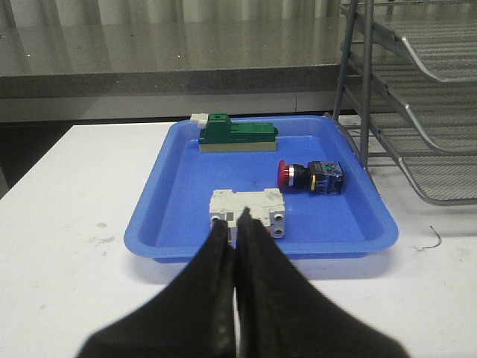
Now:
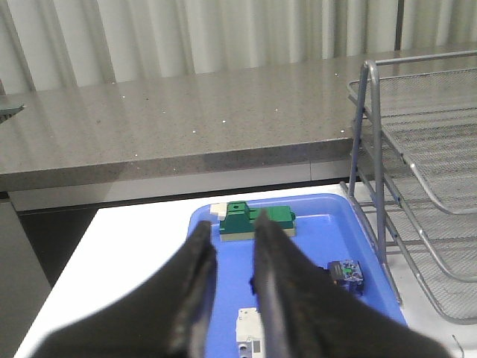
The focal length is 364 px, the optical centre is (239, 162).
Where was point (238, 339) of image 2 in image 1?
[211, 211]
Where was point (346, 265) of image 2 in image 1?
[326, 164]
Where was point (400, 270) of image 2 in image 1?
[381, 178]
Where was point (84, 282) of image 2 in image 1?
[52, 178]
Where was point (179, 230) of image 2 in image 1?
[156, 144]
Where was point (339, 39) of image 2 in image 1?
out of view
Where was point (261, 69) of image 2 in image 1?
[252, 21]
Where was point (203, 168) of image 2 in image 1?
[185, 88]
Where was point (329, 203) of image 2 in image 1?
[313, 124]
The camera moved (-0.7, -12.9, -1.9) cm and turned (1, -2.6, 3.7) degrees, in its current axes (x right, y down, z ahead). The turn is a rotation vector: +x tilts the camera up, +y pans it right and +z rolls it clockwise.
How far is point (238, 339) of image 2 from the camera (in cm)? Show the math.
Match in image 1: (211, 211)
Lens distortion: small
With the camera's turn undone = (211, 211) rotated by (-1, 2.6, -3.7) degrees = (231, 219)
Parallax in y = 219 - 339 = -120 px
Pixels from centre = 219 - 162 = 57 px
Depth = (focal length * move down - pixels from centre * move ahead) / parallax = (364 * (-12.9) - 57 * (-1.9)) / (-120) = (-4695.6 - (-108.3)) / (-120) = -4587.3 / (-120) = 38.2 cm
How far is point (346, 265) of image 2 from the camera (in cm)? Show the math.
Match in image 1: (326, 164)
Lens distortion: small
With the camera's turn undone = (326, 164) rotated by (-1, 2.6, -3.7) degrees = (344, 164)
Parallax in y = 164 - 265 = -101 px
Pixels from centre = 164 - 162 = 2 px
Depth = (focal length * move down - pixels from centre * move ahead) / parallax = (364 * (-12.9) - 2 * (-1.9)) / (-101) = (-4695.6 - (-3.8)) / (-101) = -4691.8 / (-101) = 46.5 cm
